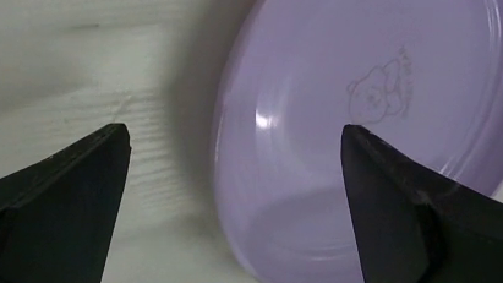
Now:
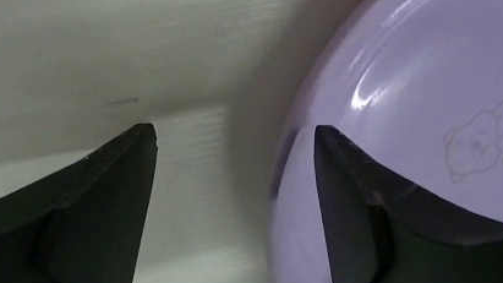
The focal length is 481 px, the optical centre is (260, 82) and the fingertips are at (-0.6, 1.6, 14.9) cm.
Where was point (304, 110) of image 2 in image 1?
[237, 61]
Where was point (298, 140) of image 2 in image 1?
[231, 95]
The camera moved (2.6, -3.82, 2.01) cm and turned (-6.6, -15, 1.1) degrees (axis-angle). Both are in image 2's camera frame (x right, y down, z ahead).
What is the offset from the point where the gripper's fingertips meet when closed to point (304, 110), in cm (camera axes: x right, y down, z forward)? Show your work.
In image 1: (237, 61)
Lens distortion: small
With the camera's turn undone = (237, 61) rotated by (6.6, 15, -1.1) degrees = (364, 3)
Parallax in y = 3 - 110 = -107 px
Pixels from centre = 3 - 82 = -79 px
Depth = (focal length · move down - pixels from centre · move ahead) / parallax = (481 · (-3.82) - (-79) · 2.01) / (-107) = (-1837.42 - (-158.79)) / (-107) = -1678.63 / (-107) = 15.7 cm
Right of the camera = (x - centre x) · depth / focal length = (304 - 260) · 15.7 / 481 = 1.4 cm
Down from the camera = (y - centre y) · depth / focal length = (110 - 82) · 15.7 / 481 = 0.9 cm
From the fingertips = (right, down, depth) - fingertips = (1.4, 0.9, 15.7) - (-0.6, 1.6, 14.9) = (2.0, -0.7, 0.8) cm
Between the fingers? maybe
